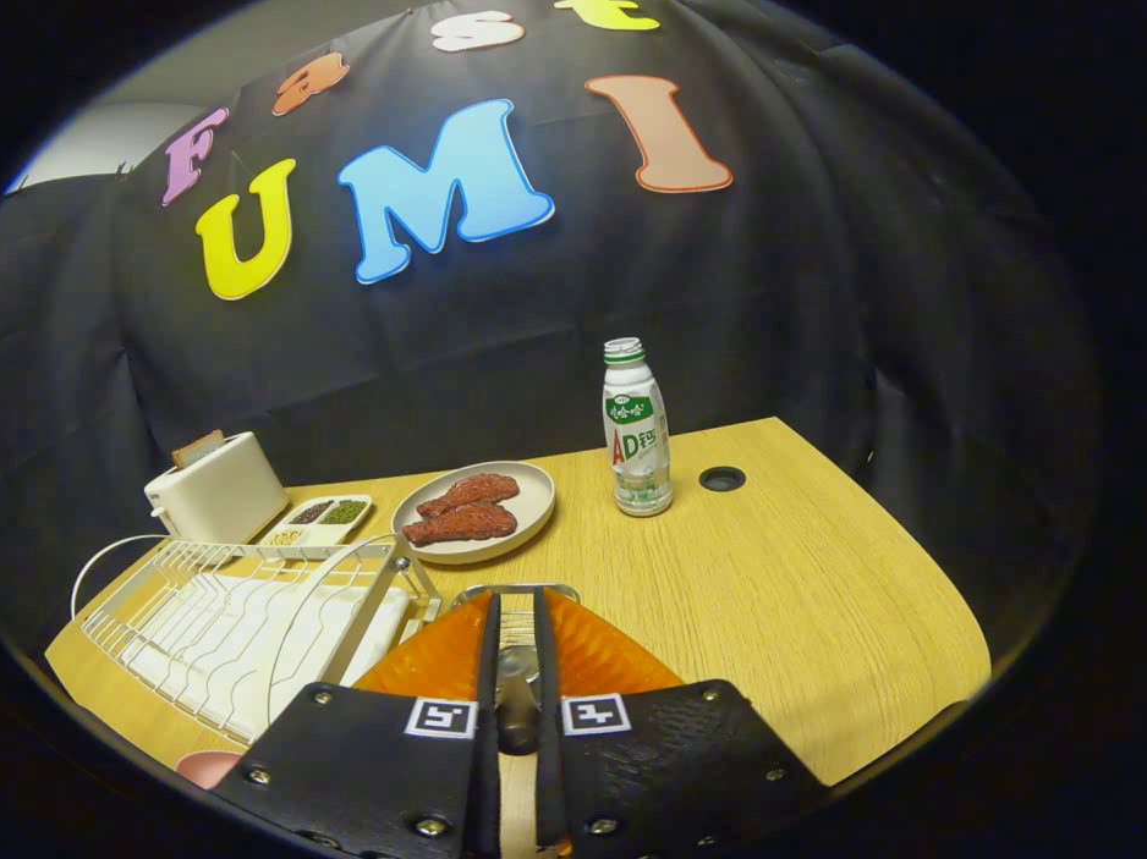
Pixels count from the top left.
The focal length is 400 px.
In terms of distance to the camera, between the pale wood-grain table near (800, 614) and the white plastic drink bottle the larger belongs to the white plastic drink bottle.
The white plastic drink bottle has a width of 0.058 m.
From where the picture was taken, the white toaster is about 0.452 m away.
